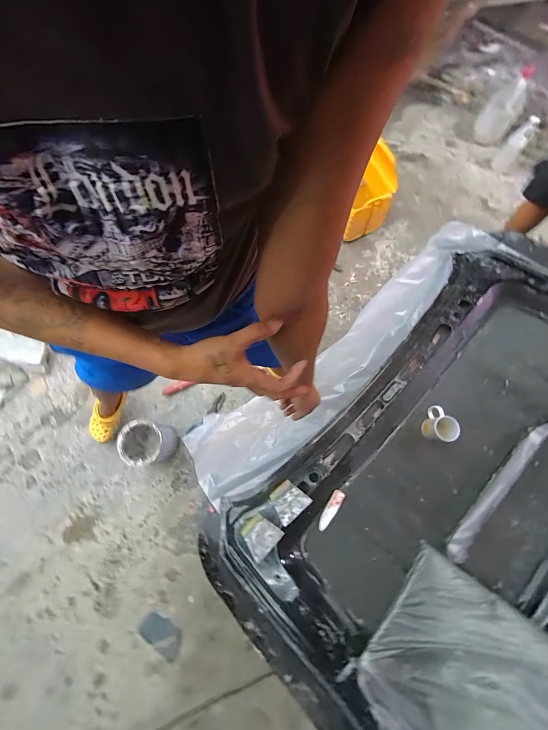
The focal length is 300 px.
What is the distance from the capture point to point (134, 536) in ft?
3.939

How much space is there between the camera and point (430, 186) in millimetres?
1730

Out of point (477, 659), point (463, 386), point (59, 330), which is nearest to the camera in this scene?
point (59, 330)

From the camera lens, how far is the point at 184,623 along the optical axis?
1.104 metres

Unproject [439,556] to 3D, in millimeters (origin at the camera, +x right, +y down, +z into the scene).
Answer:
(479, 556, 874)

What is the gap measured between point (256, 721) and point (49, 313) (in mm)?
1492

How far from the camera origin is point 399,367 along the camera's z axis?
1.106 meters

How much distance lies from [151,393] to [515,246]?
162.0cm

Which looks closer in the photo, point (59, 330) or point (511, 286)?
point (59, 330)

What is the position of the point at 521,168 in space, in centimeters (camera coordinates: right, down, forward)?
(139.5, -111.0, 170.5)

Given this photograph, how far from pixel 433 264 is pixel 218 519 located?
4.248 ft

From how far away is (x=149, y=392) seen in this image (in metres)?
1.353

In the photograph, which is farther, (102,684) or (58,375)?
(58,375)

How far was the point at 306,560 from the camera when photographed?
91.3 cm

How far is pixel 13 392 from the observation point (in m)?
1.350

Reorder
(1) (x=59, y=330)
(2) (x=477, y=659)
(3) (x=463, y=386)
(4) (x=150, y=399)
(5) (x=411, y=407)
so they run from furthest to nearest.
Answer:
(4) (x=150, y=399), (3) (x=463, y=386), (5) (x=411, y=407), (2) (x=477, y=659), (1) (x=59, y=330)

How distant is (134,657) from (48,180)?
151.1 centimetres

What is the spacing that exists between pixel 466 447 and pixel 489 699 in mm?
630

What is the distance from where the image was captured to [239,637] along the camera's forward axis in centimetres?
108.1

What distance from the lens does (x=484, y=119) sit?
168.3cm

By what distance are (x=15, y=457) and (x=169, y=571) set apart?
809 millimetres

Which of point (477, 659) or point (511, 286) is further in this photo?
point (511, 286)

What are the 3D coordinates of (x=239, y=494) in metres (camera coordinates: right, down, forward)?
(-0.116, 0.436, 1.015)
